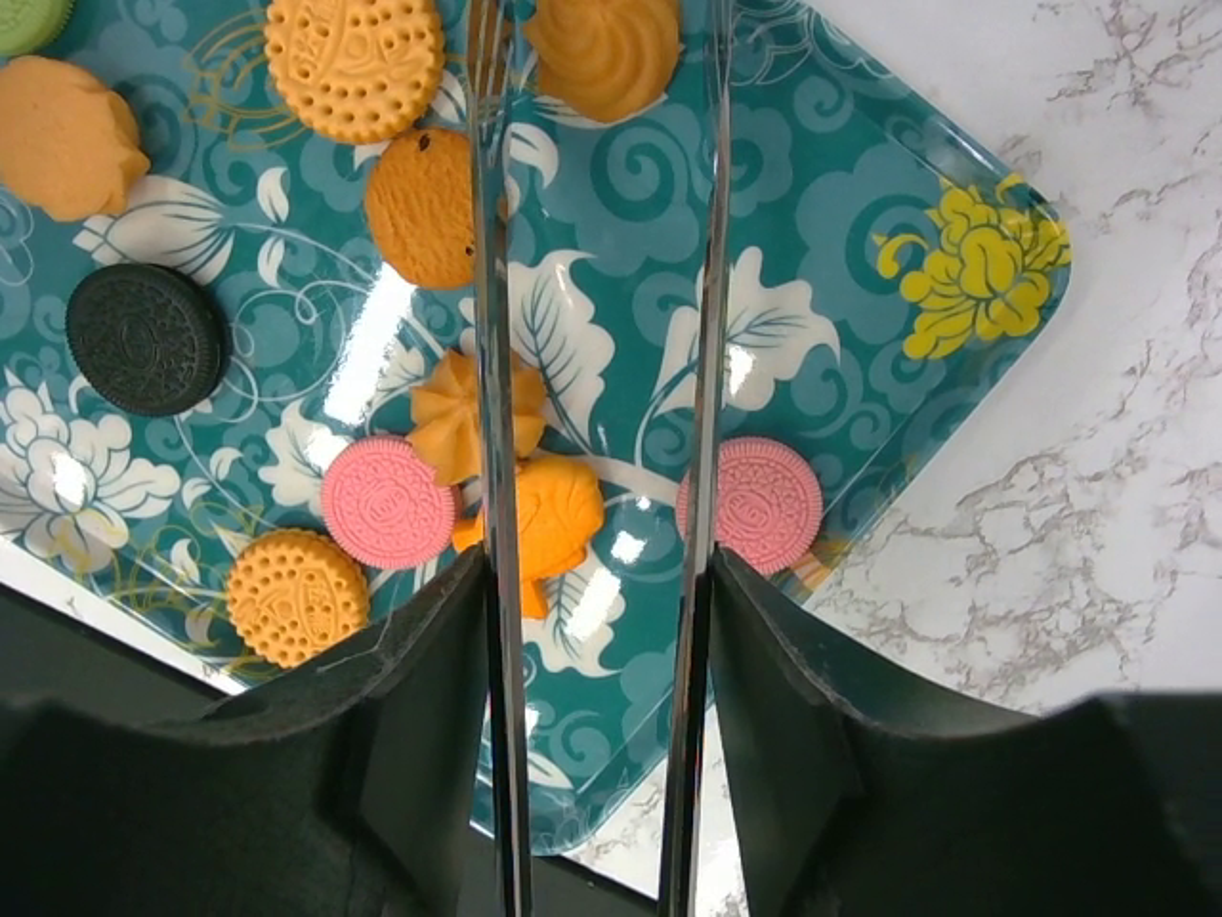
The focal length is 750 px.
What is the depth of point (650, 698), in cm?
25.7
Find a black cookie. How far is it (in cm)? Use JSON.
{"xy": [146, 333], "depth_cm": 21.8}
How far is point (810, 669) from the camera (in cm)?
8.6
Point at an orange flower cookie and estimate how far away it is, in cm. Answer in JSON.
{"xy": [608, 52], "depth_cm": 19.1}
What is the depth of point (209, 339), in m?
0.219
